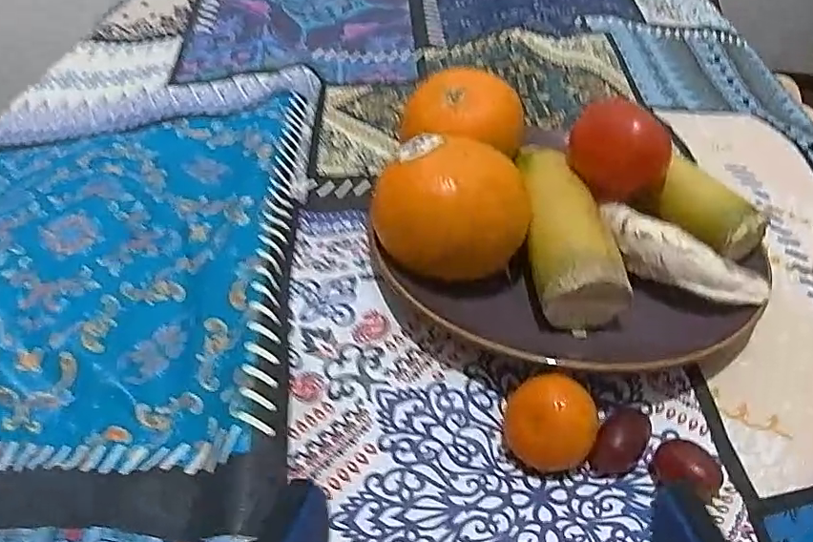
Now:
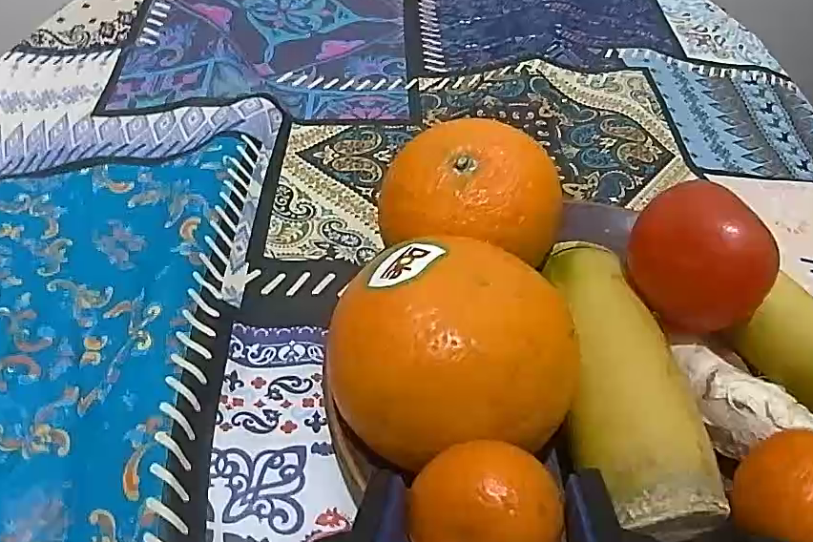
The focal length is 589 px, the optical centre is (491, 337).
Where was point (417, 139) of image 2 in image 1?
[422, 86]
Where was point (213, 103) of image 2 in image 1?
[265, 72]
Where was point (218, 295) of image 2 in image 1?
[289, 194]
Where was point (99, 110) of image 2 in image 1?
[172, 82]
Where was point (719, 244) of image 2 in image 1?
[626, 134]
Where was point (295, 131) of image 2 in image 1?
[330, 91]
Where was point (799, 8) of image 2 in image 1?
out of view
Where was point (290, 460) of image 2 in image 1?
[345, 284]
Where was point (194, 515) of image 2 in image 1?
[281, 315]
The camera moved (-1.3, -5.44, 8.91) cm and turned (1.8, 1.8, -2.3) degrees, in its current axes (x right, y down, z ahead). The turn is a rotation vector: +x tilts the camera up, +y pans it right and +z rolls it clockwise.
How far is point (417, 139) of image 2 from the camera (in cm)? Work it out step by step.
Same point in image 1: (422, 86)
Lens distortion: too large to triangulate
Estimated depth: about 19.1 cm
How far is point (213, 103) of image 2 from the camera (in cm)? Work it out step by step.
Same point in image 1: (265, 72)
Lens distortion: too large to triangulate
Estimated depth: about 27.5 cm
